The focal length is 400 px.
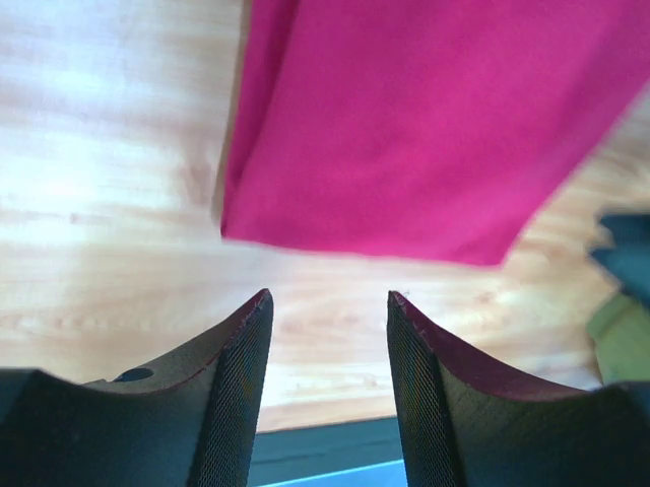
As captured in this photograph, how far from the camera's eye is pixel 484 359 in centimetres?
8.6

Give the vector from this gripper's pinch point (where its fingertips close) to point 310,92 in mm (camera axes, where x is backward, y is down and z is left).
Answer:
(-34, -92, 9)

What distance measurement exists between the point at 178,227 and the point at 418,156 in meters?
0.144

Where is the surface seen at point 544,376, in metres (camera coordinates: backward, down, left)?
(-0.555, 0.185, -0.301)

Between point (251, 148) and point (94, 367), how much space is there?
20.4 centimetres

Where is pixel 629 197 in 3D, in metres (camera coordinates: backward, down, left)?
(-0.344, -0.043, -0.261)

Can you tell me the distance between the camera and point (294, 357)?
13.53 inches

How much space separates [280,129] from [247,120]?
0.017 m

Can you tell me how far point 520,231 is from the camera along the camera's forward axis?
0.306m

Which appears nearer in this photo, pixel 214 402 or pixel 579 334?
pixel 214 402

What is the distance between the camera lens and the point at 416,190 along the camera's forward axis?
23.6cm

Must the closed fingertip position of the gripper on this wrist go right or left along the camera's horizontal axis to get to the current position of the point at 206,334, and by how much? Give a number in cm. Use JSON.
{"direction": "left", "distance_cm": 3.0}

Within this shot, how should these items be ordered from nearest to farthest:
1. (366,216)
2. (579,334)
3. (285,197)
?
(285,197), (366,216), (579,334)

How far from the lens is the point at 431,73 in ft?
0.629

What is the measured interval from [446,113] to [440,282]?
0.554 feet

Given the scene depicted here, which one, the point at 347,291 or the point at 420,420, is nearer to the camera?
the point at 420,420

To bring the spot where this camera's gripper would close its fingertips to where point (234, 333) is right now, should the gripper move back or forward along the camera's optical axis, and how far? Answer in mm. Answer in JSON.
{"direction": "back", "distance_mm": 50}

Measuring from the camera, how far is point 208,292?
0.879 ft

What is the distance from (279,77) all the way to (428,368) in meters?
0.146

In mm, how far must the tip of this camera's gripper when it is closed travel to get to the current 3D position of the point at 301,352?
208

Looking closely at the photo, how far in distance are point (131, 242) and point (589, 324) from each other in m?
0.506

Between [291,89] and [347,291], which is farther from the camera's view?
[347,291]

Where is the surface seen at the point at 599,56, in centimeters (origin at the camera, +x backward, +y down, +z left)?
(-21.8, -10.6, -14.9)

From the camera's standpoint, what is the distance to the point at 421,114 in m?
0.204

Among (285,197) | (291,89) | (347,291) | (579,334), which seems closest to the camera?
(291,89)

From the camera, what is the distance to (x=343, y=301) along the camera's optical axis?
1.039 feet

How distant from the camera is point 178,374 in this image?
72mm
